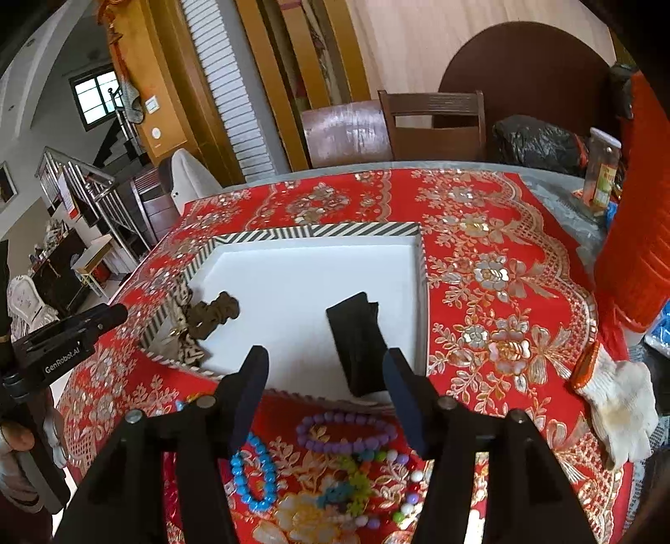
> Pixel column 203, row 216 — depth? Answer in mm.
Approx. 604 millimeters.
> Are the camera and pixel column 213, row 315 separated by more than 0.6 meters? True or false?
False.
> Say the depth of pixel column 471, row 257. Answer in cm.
Approx. 28.9 centimeters.
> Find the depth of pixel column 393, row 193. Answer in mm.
Approx. 447 millimeters.
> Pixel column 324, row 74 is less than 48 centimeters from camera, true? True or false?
False.
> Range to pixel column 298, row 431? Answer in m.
Approx. 0.191 meters.
